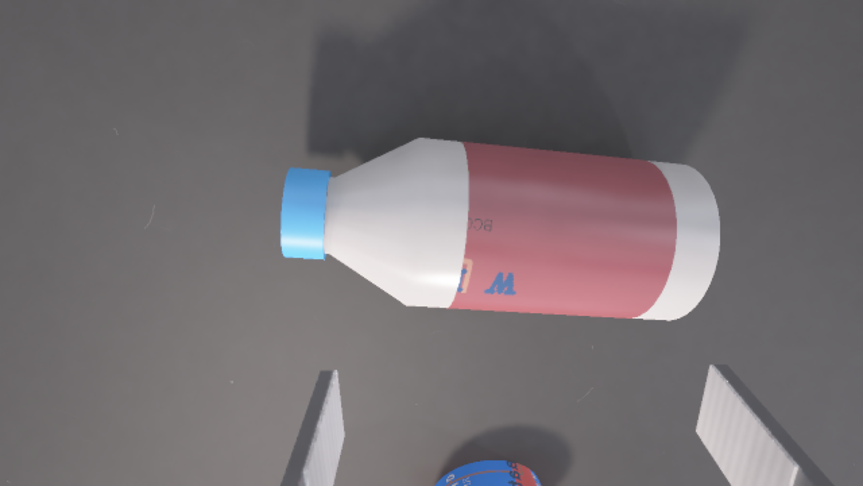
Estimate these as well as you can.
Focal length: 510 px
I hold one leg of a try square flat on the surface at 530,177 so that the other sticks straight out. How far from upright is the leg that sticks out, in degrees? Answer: around 65°
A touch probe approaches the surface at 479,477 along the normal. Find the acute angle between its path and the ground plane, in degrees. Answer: around 7°
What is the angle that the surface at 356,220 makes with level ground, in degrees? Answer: around 39°
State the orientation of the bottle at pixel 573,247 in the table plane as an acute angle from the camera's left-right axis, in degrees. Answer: around 8°
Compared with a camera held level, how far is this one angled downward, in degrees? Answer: around 58°
